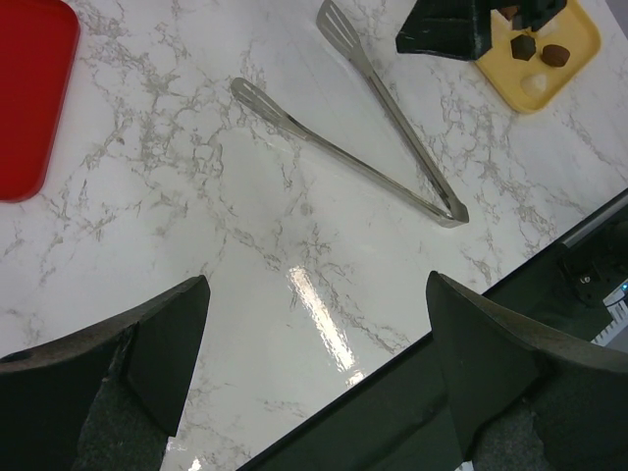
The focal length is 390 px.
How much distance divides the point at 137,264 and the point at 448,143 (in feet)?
1.153

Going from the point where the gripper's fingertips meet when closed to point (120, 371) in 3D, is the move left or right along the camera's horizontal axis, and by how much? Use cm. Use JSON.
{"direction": "left", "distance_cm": 4.2}

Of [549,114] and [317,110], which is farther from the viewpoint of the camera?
[549,114]

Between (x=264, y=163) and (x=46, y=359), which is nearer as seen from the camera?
(x=46, y=359)

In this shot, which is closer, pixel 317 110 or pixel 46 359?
pixel 46 359

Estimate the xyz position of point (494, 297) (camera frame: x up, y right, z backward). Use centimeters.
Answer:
(-6.7, 19.1, -42.0)

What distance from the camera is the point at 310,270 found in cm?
36.7

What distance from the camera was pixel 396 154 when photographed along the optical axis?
42.0 centimetres

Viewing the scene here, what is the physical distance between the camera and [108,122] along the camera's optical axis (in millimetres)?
337

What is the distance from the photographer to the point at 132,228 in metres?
0.327

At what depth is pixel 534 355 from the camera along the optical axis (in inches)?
2.92

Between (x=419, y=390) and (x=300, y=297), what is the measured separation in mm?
148

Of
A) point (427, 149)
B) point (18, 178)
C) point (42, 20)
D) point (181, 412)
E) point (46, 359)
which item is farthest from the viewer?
point (427, 149)

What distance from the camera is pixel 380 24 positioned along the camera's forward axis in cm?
44.7

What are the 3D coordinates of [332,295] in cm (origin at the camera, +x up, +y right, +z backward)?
(-5.7, 1.2, -36.9)

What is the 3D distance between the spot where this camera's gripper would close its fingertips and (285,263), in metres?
0.214

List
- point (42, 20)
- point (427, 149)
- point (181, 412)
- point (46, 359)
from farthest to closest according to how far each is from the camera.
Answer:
1. point (427, 149)
2. point (42, 20)
3. point (181, 412)
4. point (46, 359)

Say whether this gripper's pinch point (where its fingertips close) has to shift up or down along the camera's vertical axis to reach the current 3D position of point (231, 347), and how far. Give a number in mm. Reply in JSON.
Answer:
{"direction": "down", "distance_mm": 78}

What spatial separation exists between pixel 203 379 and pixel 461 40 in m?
0.320

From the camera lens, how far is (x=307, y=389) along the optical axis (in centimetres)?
34.6

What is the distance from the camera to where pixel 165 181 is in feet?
1.123

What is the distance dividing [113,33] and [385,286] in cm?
35.2

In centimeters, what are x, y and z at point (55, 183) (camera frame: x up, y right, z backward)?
(4.5, -21.9, -31.6)

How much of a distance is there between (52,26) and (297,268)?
0.303 m

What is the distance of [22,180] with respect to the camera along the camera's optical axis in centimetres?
30.5

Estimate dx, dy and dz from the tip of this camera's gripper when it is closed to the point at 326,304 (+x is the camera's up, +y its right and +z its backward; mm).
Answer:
(-46, 8, -216)

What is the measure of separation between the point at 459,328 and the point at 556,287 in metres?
0.413
